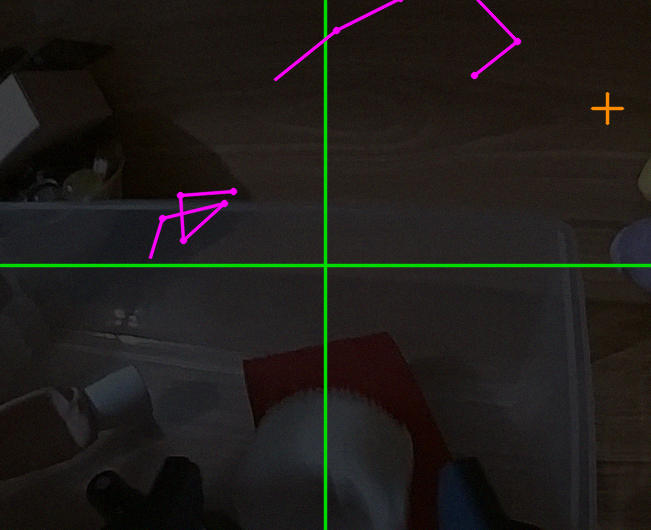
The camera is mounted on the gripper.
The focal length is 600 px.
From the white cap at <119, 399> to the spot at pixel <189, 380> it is 4.1 cm.
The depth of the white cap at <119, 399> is 21.4 cm.
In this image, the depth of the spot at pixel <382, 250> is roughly 20.8 cm.
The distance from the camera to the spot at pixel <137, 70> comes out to 31.7 cm.
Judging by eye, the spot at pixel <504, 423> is 21.3 cm from the camera.
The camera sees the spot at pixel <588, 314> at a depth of 25.5 cm.
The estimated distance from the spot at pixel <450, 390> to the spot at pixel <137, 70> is 24.1 cm.
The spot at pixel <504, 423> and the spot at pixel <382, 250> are 8.0 cm apart.
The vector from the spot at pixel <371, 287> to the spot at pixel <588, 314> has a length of 11.1 cm.
